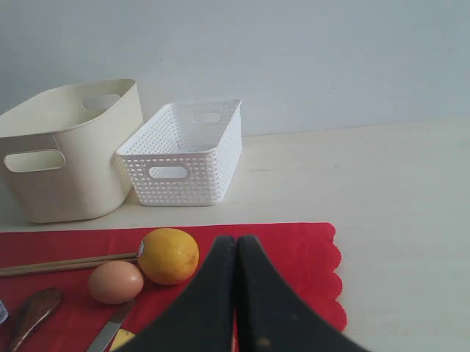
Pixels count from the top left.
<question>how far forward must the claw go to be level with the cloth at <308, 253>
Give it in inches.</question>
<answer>~9 in</answer>
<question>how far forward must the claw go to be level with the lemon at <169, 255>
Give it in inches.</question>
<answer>~8 in</answer>
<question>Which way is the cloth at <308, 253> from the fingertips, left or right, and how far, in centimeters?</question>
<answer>Right by 8 cm</answer>
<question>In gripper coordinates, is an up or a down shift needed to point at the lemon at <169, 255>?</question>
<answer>Down</answer>
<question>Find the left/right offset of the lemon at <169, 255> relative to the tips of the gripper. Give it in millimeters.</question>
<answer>Left by 62 mm</answer>
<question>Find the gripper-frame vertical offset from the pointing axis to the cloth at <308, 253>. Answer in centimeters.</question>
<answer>Down by 16 cm</answer>
